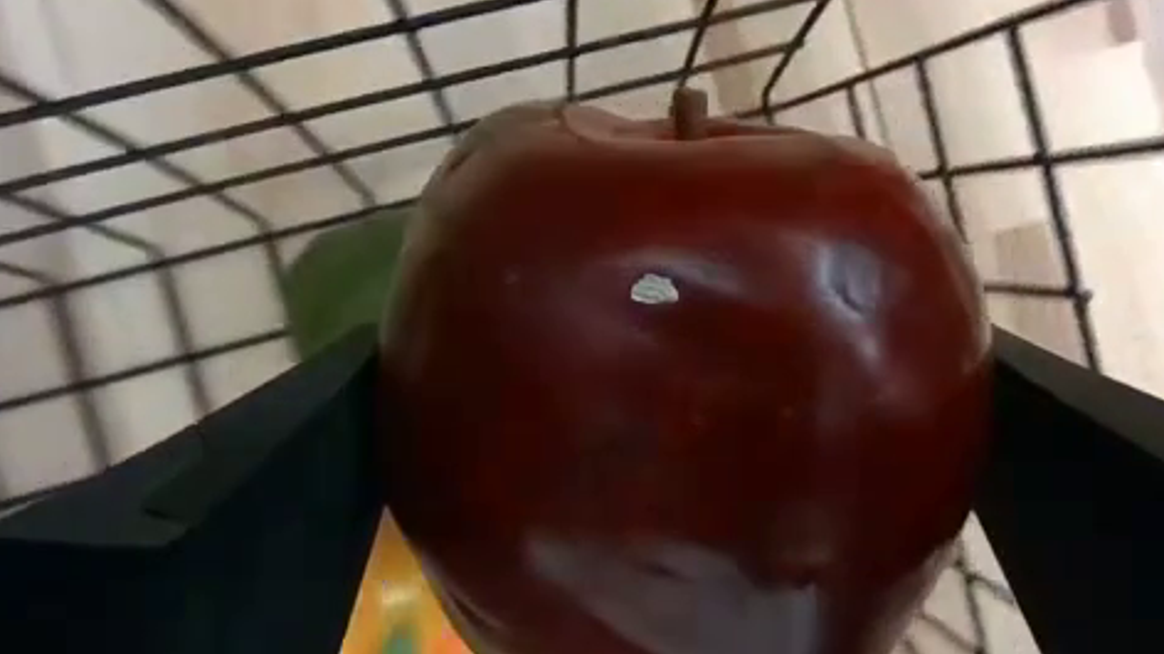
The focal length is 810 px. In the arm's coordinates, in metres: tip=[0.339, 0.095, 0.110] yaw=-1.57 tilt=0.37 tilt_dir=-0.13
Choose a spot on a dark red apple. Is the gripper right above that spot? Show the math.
Dark red apple: at (679, 371)
Where the gripper would land: (692, 364)
Offset right in the picture ≈ -0.005 m
Offset up in the picture ≈ 0.005 m
Picture right, in the arm's axes = (cos(yaw), sin(yaw)) = (cos(-1.57), sin(-1.57)) = (0.001, -1.000)
Picture up, in the arm's axes = (-sin(yaw), cos(yaw)) = (1.000, 0.001)
Move = offset right × picture right + offset up × picture up = -0.005 × (0.001, -1.000) + 0.005 × (1.000, 0.001) = (0.005, 0.005) m
Goal = tip + move = (0.339, 0.095) + (0.005, 0.005) = (0.344, 0.100) m
Distance to move = √(0.005² + 0.005²) = 0.007 m
Lined up (within 0.02 m)? 0.007 < 0.02, so yes
